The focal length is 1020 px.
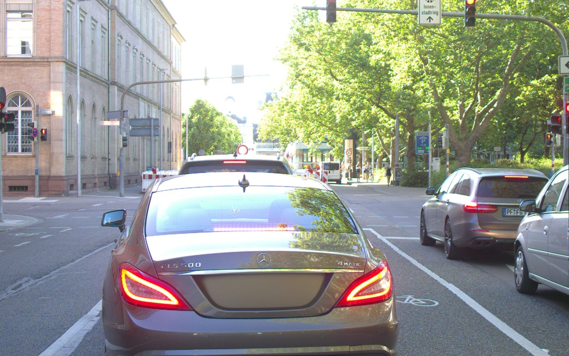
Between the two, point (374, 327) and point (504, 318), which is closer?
point (374, 327)

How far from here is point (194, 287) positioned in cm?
568

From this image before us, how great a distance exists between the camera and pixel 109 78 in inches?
2105

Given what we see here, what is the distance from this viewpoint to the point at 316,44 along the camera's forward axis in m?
70.1

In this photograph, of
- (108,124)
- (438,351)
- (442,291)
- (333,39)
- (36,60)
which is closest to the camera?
(438,351)

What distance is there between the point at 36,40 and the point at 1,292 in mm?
34285

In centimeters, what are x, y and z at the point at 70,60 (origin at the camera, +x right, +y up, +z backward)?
(-924, 491, -4424)

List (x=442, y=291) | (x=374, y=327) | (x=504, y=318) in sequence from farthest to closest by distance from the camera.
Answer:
(x=442, y=291), (x=504, y=318), (x=374, y=327)

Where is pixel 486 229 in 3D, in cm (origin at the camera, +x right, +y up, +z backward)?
(307, -82, -1530)

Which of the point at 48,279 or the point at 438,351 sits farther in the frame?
the point at 48,279

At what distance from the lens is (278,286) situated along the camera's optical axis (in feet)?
18.7

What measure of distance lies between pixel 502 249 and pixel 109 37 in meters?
40.9

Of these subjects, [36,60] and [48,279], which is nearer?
[48,279]

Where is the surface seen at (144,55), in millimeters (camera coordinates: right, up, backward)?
(-8952, 7690, -65879)

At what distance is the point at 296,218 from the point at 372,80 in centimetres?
5989

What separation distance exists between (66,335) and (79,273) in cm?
520

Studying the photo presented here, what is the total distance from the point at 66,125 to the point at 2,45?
4.45m

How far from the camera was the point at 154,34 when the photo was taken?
68.7m

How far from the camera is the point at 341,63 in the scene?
71.0 metres

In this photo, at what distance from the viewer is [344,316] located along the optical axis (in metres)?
5.74

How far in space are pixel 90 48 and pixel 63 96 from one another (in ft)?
19.4

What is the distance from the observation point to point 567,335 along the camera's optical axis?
9.16m

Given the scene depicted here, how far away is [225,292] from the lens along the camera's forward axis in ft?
18.8
